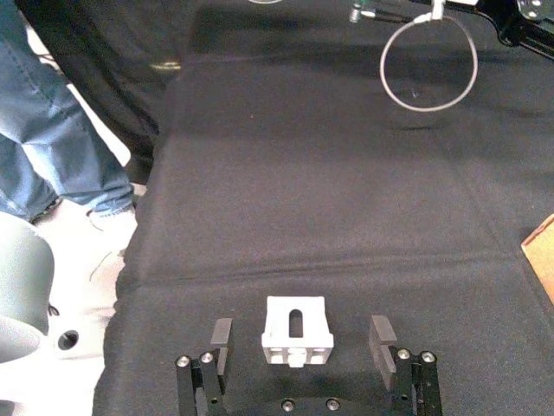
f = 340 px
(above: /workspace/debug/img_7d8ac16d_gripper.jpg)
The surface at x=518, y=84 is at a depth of 348 millimetres.
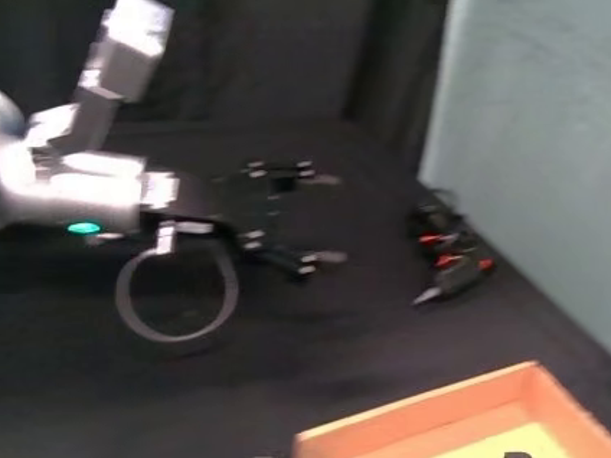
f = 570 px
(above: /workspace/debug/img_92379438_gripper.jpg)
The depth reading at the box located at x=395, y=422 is 379 millimetres.
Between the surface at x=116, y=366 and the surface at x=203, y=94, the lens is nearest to the surface at x=116, y=366.
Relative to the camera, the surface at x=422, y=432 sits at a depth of 401 millimetres.
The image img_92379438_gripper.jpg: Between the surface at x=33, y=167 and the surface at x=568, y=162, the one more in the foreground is the surface at x=33, y=167.
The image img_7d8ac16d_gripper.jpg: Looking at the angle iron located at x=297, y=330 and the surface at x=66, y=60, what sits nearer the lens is the angle iron located at x=297, y=330.
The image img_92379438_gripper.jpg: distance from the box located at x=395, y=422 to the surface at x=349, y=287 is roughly 182 millimetres
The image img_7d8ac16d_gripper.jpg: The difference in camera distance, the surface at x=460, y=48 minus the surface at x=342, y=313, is 170 millimetres.
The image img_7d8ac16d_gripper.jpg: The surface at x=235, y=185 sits 276 millimetres from the camera.
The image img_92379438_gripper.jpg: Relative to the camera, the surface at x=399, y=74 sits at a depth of 1048 millimetres.
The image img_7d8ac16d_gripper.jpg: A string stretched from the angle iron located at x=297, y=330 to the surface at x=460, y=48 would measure 370 millimetres.
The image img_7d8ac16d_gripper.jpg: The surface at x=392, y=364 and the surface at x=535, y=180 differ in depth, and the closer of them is the surface at x=392, y=364.
